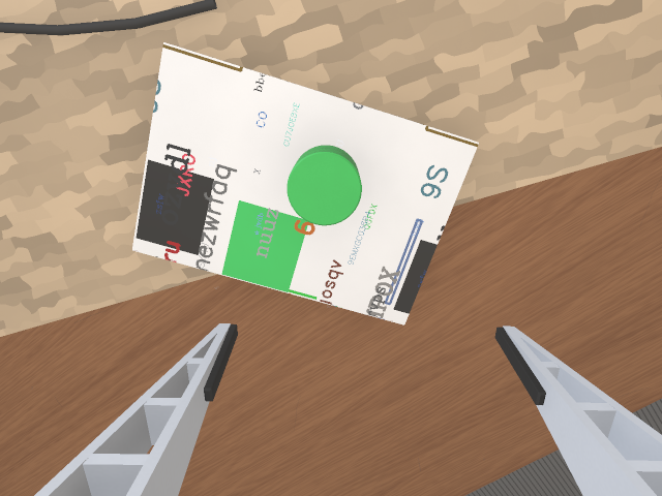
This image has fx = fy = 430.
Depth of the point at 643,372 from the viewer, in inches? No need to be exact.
Roughly 13 inches from the viewpoint.
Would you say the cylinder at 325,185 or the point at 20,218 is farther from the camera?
The point at 20,218, it's more distant.
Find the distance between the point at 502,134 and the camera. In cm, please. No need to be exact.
Roughly 27 centimetres from the viewpoint.
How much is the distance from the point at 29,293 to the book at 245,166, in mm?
Close to 190 millimetres.
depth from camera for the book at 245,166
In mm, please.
About 260 millimetres from the camera.
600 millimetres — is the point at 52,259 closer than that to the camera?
yes
